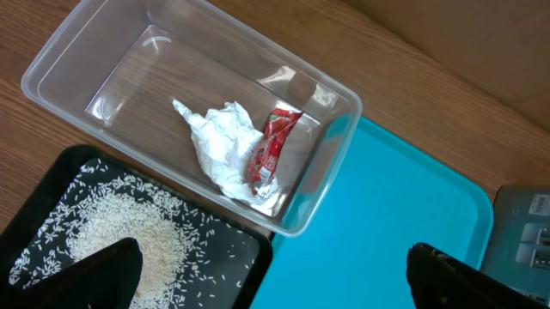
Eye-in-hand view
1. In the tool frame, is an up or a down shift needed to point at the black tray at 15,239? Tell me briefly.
You'd move down.
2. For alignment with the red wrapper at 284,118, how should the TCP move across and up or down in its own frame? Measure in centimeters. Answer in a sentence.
Move the gripper 1 centimetre to the right and 5 centimetres down.
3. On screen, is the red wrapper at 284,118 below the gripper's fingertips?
No.
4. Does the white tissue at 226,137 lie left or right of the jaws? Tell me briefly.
The answer is left.
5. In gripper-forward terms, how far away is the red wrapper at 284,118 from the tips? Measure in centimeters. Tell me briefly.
The red wrapper at 284,118: 30 centimetres.
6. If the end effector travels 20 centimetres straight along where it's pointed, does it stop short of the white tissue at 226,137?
Yes.
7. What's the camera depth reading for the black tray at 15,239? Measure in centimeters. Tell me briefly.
31 centimetres, roughly.
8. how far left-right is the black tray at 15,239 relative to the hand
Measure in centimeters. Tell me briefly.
It comes to 30 centimetres to the left.
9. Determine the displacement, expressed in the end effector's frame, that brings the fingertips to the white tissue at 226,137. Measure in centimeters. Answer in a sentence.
The gripper should go 6 centimetres to the left, 6 centimetres down and 25 centimetres forward.
